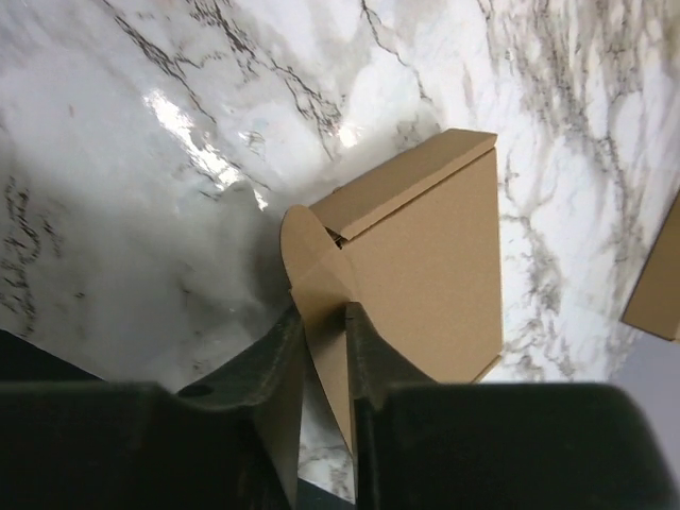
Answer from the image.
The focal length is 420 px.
The range from the camera to point (606, 204) is 33.9 cm.
The z-distance from the camera to point (516, 255) is 26.9 cm.
The image puts point (632, 349) at a depth of 57.3 cm.
From the viewpoint of this photo, point (636, 83) is 30.2 cm away.
Checking point (120, 219) against point (497, 50), the farther from the camera turns out to be point (497, 50).
Seen from the camera, point (452, 357) lies at a depth of 19.9 cm.
